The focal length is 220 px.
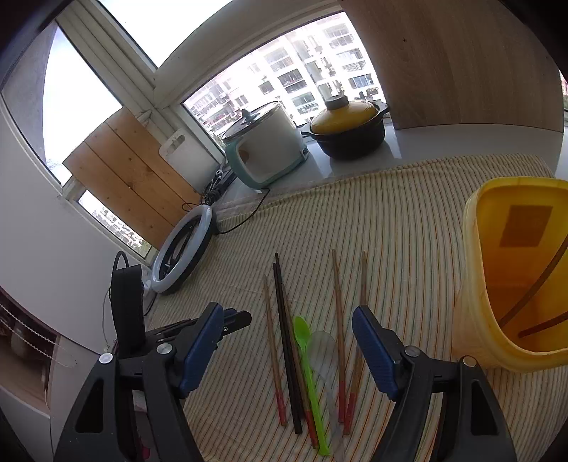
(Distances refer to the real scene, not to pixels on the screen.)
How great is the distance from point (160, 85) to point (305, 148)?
518mm

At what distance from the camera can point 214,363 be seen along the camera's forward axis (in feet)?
0.939

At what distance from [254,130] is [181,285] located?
0.367 m

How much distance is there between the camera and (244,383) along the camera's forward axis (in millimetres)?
245

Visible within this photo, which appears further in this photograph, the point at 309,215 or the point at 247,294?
the point at 309,215

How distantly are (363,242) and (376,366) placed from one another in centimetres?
22.6

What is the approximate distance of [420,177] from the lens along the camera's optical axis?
28.9 centimetres

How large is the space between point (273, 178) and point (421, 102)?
1.297ft

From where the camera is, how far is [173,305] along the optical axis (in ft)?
1.372

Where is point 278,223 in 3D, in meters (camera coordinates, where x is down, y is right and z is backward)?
(-0.040, -0.010, -0.397)

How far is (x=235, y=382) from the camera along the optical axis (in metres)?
0.251

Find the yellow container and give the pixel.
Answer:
(514, 277)

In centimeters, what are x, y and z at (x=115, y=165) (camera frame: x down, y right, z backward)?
(-22.2, -46.6, -44.0)

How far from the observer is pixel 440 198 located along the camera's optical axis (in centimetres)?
25.2

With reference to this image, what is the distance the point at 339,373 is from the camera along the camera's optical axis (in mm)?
196

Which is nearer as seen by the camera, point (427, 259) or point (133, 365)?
point (133, 365)

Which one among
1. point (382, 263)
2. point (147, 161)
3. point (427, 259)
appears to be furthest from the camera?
point (147, 161)

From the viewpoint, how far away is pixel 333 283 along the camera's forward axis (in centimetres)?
27.2
